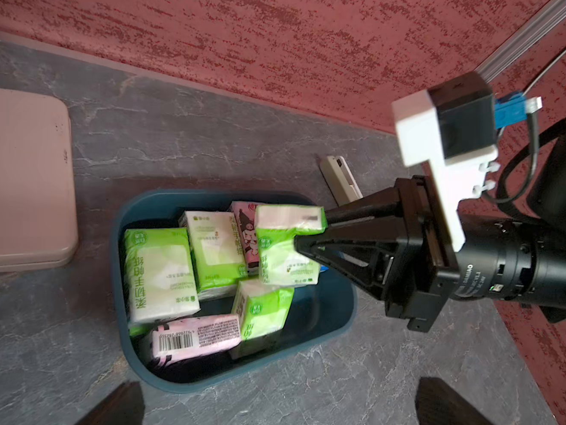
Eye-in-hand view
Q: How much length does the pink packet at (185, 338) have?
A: approx. 2.8 in
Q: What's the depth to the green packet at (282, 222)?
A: approx. 8.6 in
